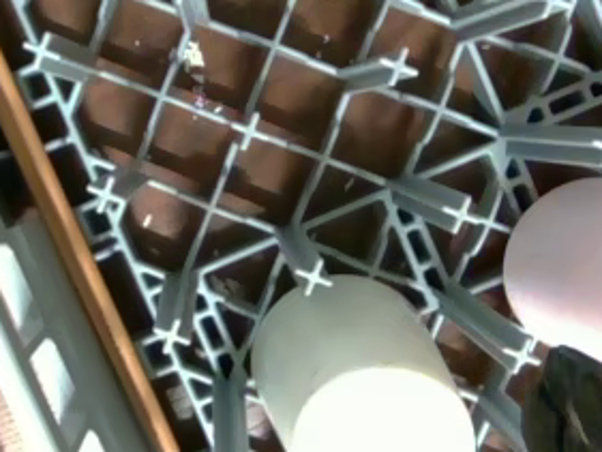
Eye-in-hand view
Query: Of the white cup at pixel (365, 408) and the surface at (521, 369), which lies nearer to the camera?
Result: white cup at pixel (365, 408)
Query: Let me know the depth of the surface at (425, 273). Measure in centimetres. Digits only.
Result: 33.2
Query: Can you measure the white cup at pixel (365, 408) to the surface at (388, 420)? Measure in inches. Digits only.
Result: 0.3
